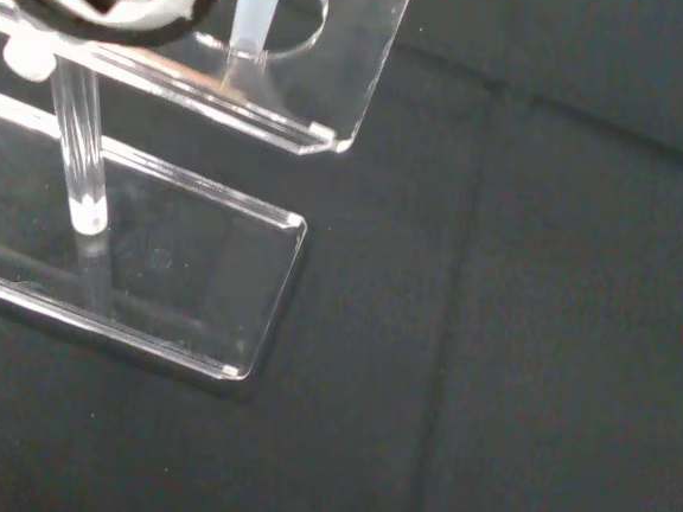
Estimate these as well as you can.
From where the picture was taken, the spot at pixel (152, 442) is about 324 millimetres away.
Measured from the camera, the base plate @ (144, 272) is 357 millimetres away.
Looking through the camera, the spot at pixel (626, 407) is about 397 millimetres away.
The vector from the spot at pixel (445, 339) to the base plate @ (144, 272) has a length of 159 millimetres.
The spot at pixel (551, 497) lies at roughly 363 millimetres from the camera.
